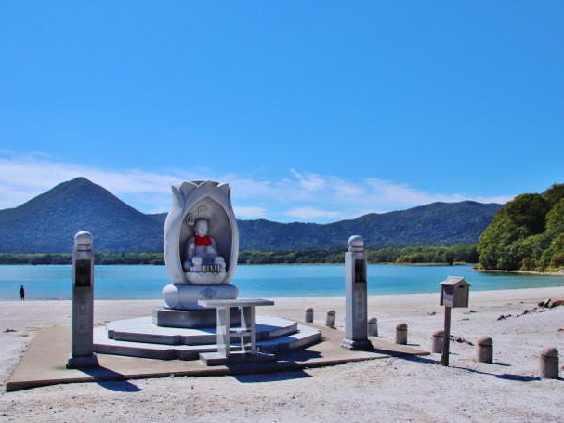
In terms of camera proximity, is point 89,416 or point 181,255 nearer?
point 89,416

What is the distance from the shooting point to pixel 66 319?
20290 millimetres

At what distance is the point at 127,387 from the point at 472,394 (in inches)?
201

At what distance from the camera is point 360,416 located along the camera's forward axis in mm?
6249

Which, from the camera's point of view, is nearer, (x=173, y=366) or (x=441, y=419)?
(x=441, y=419)

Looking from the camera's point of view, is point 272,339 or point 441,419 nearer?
point 441,419

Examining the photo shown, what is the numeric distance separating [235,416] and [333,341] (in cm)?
570

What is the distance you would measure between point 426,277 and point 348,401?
70.9 meters

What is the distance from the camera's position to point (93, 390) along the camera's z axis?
7.27 m

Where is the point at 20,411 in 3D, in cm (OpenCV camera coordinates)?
(-331, 254, 637)

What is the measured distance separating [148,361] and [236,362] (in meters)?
1.65

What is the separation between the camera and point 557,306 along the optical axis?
20.2 metres

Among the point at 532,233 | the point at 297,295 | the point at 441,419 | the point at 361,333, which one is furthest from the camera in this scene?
the point at 532,233

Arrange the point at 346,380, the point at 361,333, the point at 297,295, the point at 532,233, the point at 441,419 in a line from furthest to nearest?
the point at 532,233 > the point at 297,295 > the point at 361,333 > the point at 346,380 > the point at 441,419

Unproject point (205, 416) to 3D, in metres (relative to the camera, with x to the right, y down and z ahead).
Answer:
(-0.93, 2.51, 6.13)

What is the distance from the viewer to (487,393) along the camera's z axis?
7.39 metres

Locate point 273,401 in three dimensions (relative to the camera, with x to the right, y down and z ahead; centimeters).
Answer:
(-12, 260, 686)

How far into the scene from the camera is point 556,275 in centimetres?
6044

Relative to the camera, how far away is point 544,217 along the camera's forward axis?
78125mm

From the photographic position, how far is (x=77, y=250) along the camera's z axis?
8.74 m

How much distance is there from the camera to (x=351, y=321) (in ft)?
34.3

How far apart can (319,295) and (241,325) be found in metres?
33.6

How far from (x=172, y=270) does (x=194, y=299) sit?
929mm
